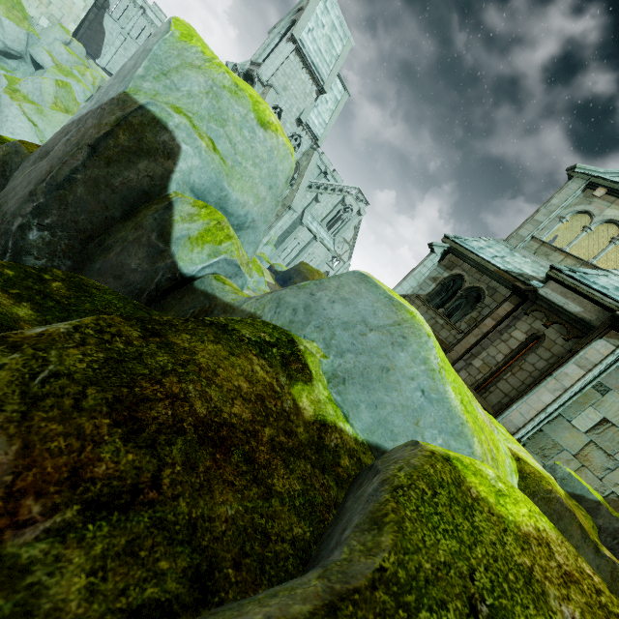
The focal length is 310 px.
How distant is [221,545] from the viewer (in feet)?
2.47

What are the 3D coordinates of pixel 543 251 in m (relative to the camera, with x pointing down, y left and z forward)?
(-2.37, -9.62, 12.75)

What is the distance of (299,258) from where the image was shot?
39406mm

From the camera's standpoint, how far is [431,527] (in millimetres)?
822

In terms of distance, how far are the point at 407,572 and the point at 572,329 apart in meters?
10.6

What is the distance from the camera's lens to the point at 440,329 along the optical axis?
41.8 ft

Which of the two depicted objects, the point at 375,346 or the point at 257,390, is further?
the point at 375,346

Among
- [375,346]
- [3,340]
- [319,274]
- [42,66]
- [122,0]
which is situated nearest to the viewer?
[3,340]

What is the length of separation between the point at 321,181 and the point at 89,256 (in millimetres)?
36109

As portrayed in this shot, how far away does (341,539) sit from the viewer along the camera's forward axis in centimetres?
78

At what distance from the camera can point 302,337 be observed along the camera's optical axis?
2.41 metres

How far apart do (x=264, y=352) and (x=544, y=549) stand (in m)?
1.40

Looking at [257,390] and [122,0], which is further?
[122,0]

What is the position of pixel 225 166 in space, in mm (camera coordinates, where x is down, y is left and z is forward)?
(-1690, 991, 3666)

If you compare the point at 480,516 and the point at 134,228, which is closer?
the point at 480,516

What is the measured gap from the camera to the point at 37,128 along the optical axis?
75.8 ft

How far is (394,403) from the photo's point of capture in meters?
2.06

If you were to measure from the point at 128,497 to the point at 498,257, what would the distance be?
14702 mm

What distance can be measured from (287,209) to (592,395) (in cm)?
2683

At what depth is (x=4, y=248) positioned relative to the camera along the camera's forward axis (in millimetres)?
2861

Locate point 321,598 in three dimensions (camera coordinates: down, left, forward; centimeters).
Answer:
(55, -2, 59)

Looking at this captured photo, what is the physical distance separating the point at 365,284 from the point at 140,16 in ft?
218

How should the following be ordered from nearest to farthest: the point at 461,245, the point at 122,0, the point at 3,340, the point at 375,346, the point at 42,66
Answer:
the point at 3,340
the point at 375,346
the point at 461,245
the point at 42,66
the point at 122,0
